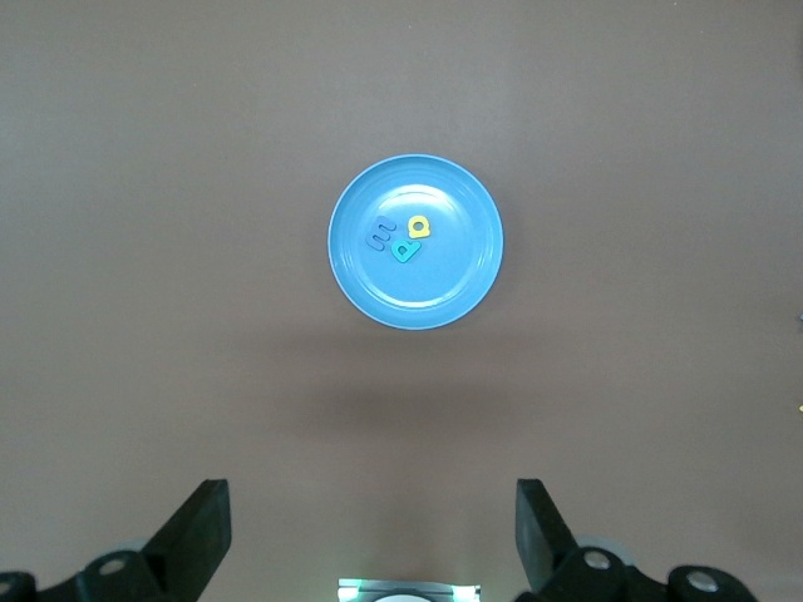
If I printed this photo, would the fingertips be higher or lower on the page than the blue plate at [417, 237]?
lower
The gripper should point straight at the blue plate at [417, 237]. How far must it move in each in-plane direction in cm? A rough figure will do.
2 centimeters to the right; 11 centimeters up
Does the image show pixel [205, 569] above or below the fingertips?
below
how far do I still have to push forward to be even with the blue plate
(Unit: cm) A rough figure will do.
41 centimeters
